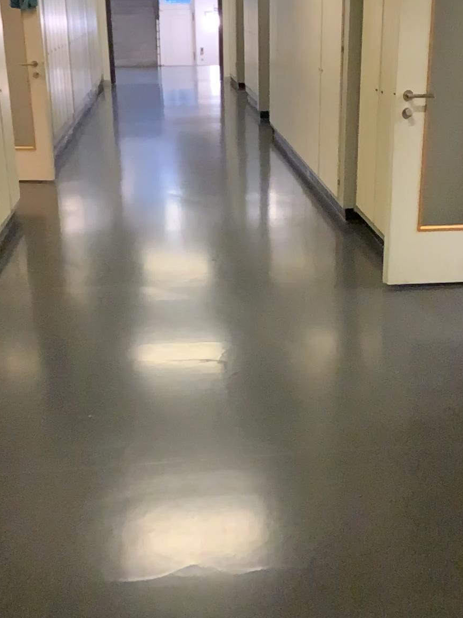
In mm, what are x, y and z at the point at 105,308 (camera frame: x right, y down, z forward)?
(-632, -6, 4230)

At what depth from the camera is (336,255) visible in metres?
4.90

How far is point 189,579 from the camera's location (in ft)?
7.49

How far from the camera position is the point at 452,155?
4469 mm

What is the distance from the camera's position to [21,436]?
120 inches

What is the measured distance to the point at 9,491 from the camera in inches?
106

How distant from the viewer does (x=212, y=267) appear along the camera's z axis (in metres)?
4.74

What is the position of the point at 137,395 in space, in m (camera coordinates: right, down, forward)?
(-0.37, 0.34, 3.32)

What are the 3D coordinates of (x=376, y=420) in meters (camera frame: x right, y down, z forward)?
(0.53, 0.40, 3.09)

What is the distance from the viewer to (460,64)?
170 inches

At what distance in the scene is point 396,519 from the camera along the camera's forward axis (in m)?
2.51

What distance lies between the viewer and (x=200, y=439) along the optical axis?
9.80ft

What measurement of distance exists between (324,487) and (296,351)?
107 centimetres
